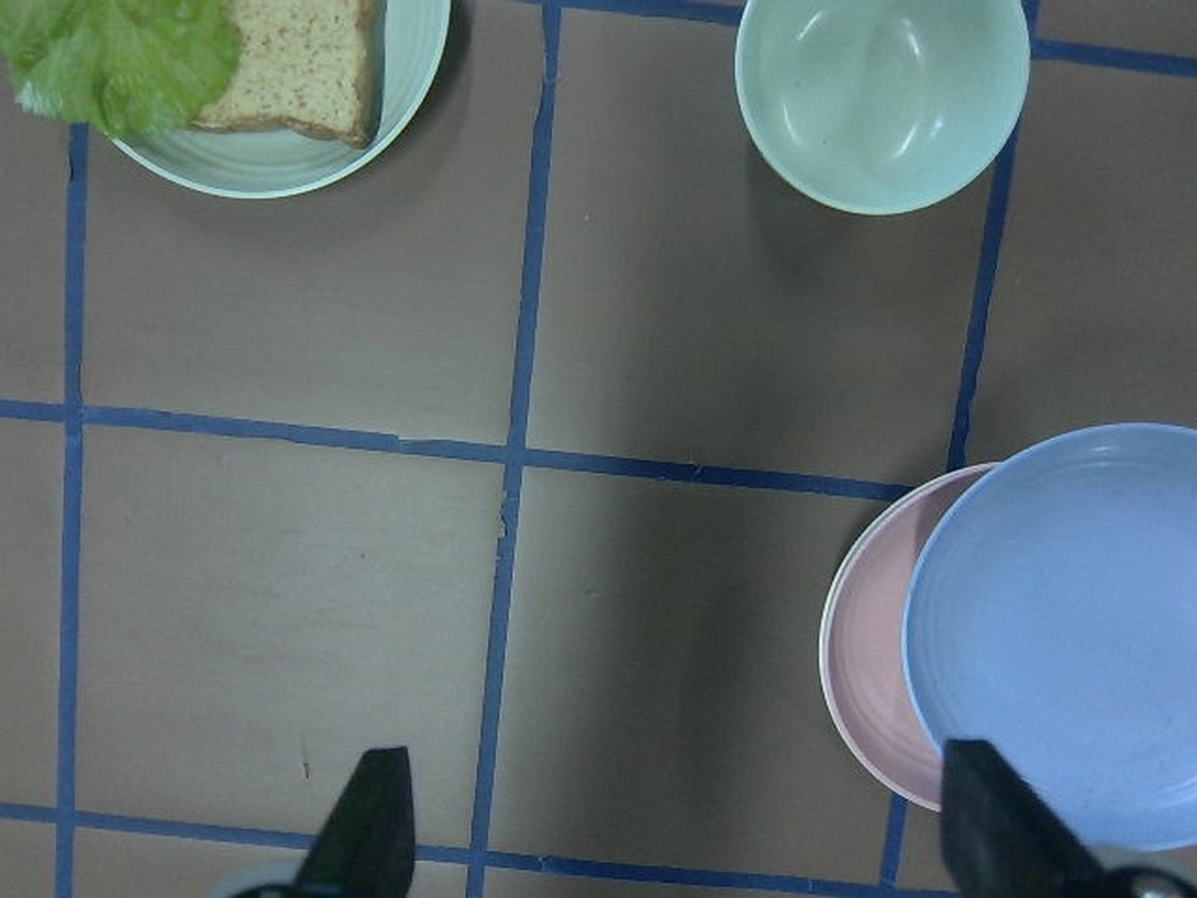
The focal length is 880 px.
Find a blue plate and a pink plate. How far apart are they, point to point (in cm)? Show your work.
Blue plate: at (1050, 635), depth ≈ 49.1 cm
Pink plate: at (866, 693), depth ≈ 49.1 cm
Gap across the image ≈ 10.8 cm
Depth gap = 49.1 - 49.1 = 0.0 cm
Straight-line distance = √(gap across the image² + depth gap²) = √(10.8² + 0.0²) = 10.8 cm
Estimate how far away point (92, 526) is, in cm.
49.0
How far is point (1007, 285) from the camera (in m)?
0.467
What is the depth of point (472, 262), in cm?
46.5
